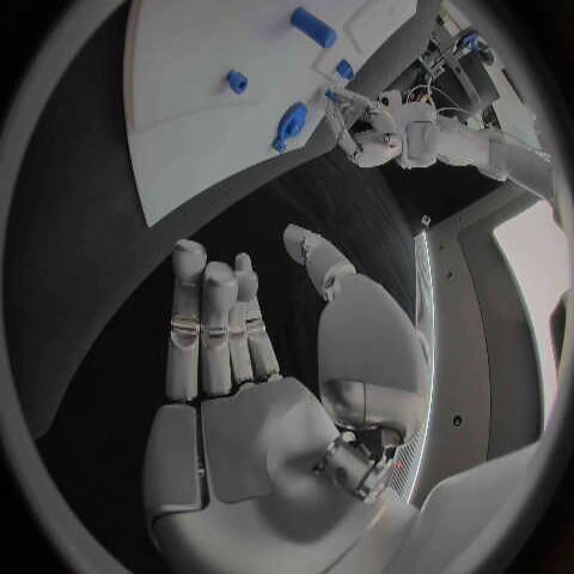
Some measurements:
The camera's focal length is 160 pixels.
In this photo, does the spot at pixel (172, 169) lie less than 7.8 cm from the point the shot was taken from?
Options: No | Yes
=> No
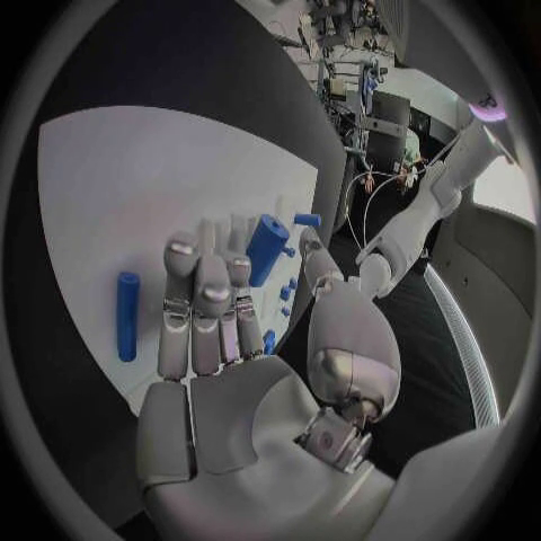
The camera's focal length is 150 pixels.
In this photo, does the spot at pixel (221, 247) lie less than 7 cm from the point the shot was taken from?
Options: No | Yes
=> No
